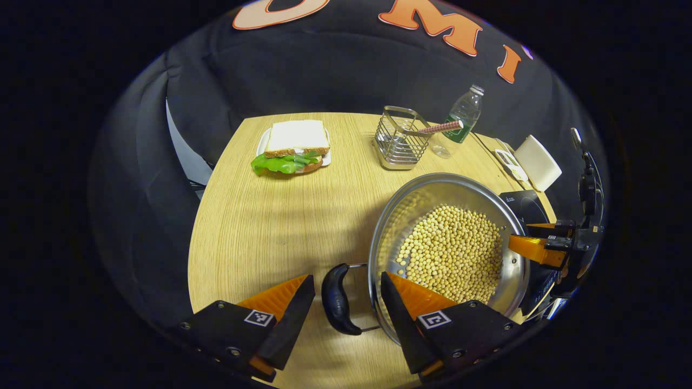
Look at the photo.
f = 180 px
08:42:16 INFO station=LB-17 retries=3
<question>whats closer to the camera the light wooden table at (280, 227) or the white plate at (326, 159)</question>
<answer>Looking at the light wooden table at (280, 227) and the white plate at (326, 159), the camera sits closer to the light wooden table.</answer>
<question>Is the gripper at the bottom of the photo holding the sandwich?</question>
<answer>No, the sandwich is sitting at the far side of the table, away from the gripper.</answer>
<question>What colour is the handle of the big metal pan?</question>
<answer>Black</answer>
<question>Based on this photo, what's the distance between the white plate at (326, 159) and the light wooden table at (280, 227) in mm?</question>
<answer>As the crow flies, the white plate at (326, 159) to the light wooden table at (280, 227) is 155 millimeters.</answer>
<question>what depth is the point at (362, 317) at
In mm, please.</question>
<answer>Looking through the camera, the point at (362, 317) is about 165 millimeters away.</answer>
<question>how much farther is the point at (229, 98) compared to the point at (392, 248)
In mm, please.</question>
<answer>The distance from the camera to the point at (229, 98) exceeds that to the point at (392, 248) by 165 millimeters.</answer>
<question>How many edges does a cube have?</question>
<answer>A cube has twelve edges.</answer>
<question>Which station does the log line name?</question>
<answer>The log line names station LB-17.</answer>
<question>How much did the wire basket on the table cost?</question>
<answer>The photo can't show what the wire basket cost, so I can't tell.</answer>
